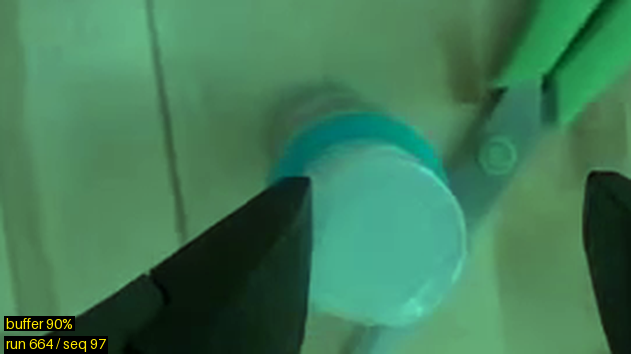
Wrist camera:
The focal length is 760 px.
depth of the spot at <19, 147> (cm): 21
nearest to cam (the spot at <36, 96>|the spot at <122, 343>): spot at <122, 343>
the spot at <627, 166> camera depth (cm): 22
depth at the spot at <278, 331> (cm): 9
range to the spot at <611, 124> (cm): 22
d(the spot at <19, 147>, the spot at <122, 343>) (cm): 15
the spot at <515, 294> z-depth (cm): 22
